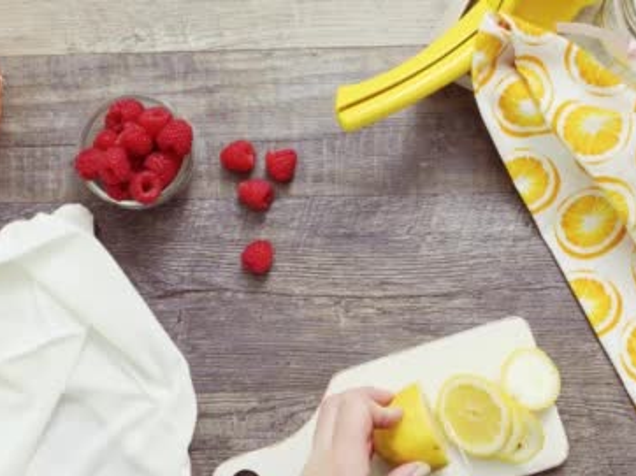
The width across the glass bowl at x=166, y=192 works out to 8.4cm.
